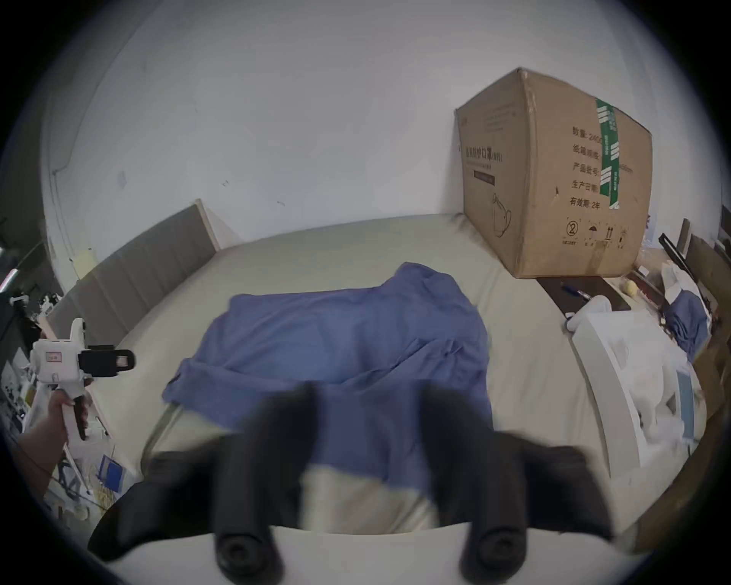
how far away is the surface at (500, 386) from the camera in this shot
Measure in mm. Estimated at 263 millimeters.
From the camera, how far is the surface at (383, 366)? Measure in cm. Around 32.5 centimeters.
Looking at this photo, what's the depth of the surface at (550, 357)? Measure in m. 0.272 meters or so.
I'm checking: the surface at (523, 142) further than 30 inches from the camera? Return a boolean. false
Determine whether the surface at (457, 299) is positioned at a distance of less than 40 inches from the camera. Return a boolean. true
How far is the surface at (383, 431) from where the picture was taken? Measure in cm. It's 23.7 centimeters away.
